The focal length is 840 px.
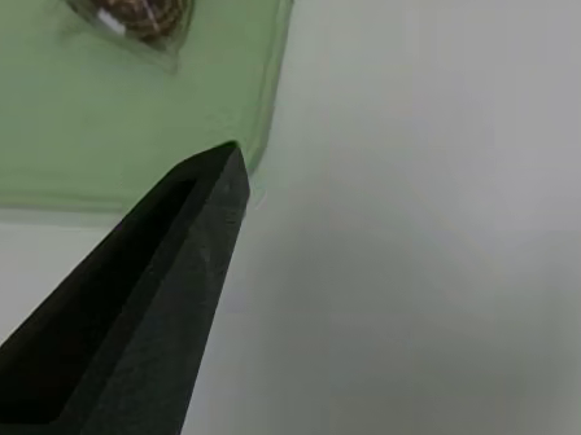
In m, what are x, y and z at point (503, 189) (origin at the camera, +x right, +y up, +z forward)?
(0.077, 0.010, 0.297)

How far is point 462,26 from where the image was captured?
1.062 ft

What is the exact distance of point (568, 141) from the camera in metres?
0.296

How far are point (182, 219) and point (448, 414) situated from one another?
0.195m

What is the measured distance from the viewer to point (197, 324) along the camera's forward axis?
0.351 ft

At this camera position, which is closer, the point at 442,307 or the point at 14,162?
the point at 442,307

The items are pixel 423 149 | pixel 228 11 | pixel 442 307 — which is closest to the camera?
pixel 442 307

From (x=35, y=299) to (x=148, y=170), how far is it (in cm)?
6.0

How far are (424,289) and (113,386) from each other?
0.717 feet

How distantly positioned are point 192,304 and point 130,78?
0.852ft

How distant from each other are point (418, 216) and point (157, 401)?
21.8 centimetres

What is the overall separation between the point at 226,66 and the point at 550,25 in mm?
127

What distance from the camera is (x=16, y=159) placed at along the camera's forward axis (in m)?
0.351

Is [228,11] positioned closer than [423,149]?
No

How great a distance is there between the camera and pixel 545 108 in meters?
0.303

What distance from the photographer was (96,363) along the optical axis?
0.085 m

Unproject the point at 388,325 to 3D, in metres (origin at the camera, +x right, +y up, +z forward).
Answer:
(0.034, -0.037, 0.292)

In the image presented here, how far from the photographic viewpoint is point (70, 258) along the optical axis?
333 mm

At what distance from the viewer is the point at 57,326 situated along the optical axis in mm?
91

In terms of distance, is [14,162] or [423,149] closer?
[423,149]

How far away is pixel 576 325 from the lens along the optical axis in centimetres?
27.4

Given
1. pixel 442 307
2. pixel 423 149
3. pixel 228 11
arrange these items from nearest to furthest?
pixel 442 307
pixel 423 149
pixel 228 11

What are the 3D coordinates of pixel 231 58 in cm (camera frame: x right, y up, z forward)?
(-2.1, 6.2, 34.3)
